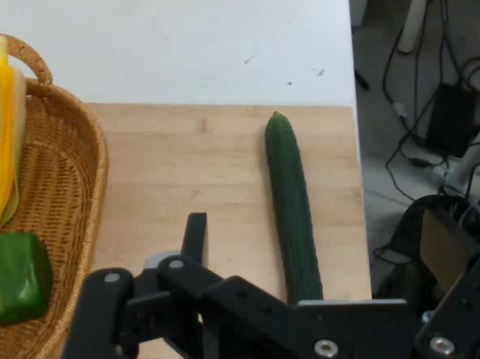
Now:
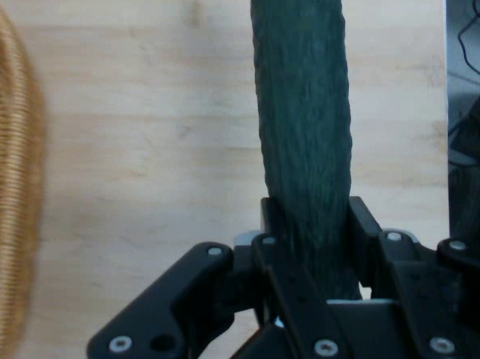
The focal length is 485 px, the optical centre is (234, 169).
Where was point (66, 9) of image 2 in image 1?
[119, 121]
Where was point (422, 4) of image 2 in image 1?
[341, 122]
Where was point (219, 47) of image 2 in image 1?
[218, 144]
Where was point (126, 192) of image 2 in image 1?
[156, 231]
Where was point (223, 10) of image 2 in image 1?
[220, 124]
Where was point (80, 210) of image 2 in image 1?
[124, 243]
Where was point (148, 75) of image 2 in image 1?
[172, 160]
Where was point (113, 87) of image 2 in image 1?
[149, 167]
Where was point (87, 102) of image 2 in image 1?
[131, 176]
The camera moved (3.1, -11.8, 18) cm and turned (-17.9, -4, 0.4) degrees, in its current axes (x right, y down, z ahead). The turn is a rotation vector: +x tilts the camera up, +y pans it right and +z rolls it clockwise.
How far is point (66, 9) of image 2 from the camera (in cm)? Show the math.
In image 1: (119, 121)
Lens distortion: small
With the camera's turn undone = (119, 121) rotated by (17.9, 4, -0.4) degrees = (145, -40)
Disparity in x = 145 - 66 = 79 px
Pixels from centre = 145 - 234 = -89 px
Depth = (focal length * move right - pixels from centre * move ahead) / disparity = (485 * 3.1 - (-89) * 18) / 79 = (1503.5 - (-1602)) / 79 = 3105.5 / 79 = 39.3 cm
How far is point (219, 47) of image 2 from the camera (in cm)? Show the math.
In image 1: (218, 144)
Lens distortion: small
With the camera's turn undone = (218, 144) rotated by (17.9, 4, -0.4) degrees = (251, -16)
Disparity in y = -16 - 47 = -63 px
Pixels from centre = -16 - 169 = -185 px
Depth = (focal length * move down - pixels from centre * move ahead) / disparity = (485 * (-11.8) - (-185) * 18) / (-63) = (-5723 - (-3330)) / (-63) = -2393 / (-63) = 38.0 cm
